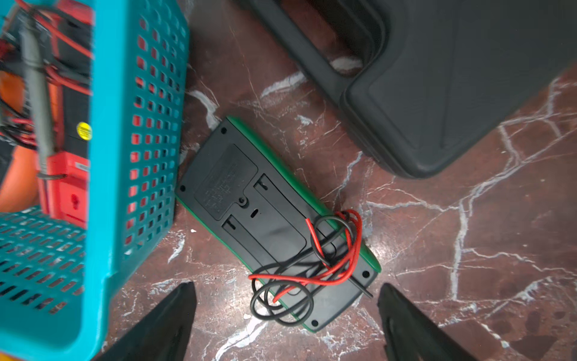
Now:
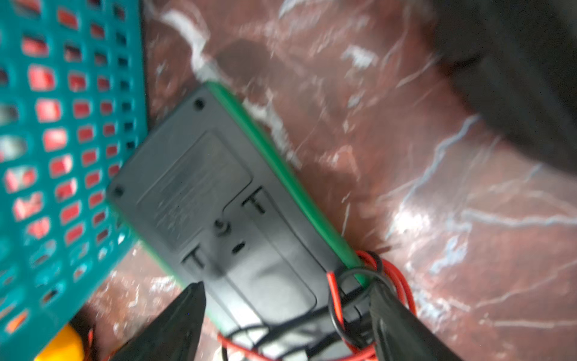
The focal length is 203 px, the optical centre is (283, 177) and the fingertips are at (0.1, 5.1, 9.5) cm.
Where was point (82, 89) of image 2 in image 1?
[149, 128]
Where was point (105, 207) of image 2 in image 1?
[154, 204]
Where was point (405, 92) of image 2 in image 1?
[328, 138]
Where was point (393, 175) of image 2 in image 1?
[327, 183]
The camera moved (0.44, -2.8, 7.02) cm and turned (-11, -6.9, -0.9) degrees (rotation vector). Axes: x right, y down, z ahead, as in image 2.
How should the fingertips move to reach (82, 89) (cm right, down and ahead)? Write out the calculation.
Match in image 1: (149, 128)
Lens distortion: small
Corrected for the turn = (149, 128) rotated by (11, 6.9, 0.9) degrees = (175, 87)
Disparity in x = 175 − 82 = 93 px
Pixels from centre = 175 − 283 = -108 px
Depth = (focal length × move right − pixels from centre × move ahead) / disparity = (203 × 0.44 − (-108) × 7.02) / 93 = (89.32 − (-758.16)) / 93 = 847.48 / 93 = 9.1 cm
Right of the camera ≈ -9.1 cm
Down from the camera ≈ -3.7 cm
Offset = (right, down, depth) − fingertips = (-9.1, -3.7, 9.1) − (0.1, 5.1, 9.5) = (-9.2, -8.8, -0.4) cm
Is that point where the fingertips would close? no
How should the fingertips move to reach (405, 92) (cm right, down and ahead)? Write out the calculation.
Match in image 1: (328, 138)
Lens distortion: small
Corrected for the turn = (328, 138) rotated by (11, 6.9, 0.9) degrees = (359, 94)
Disparity in x = 359 − 405 = -46 px
Pixels from centre = 359 − 283 = 76 px
Depth = (focal length × move right − pixels from centre × move ahead) / disparity = (203 × 0.44 − 76 × 7.02) / (-46) = (89.32 − 533.52) / (-46) = -444.2 / (-46) = 9.7 cm
Right of the camera ≈ 5.9 cm
Down from the camera ≈ -3.8 cm
Offset = (right, down, depth) − fingertips = (5.9, -3.8, 9.7) − (0.1, 5.1, 9.5) = (5.8, -8.9, 0.2) cm
Is that point where the fingertips would close? no
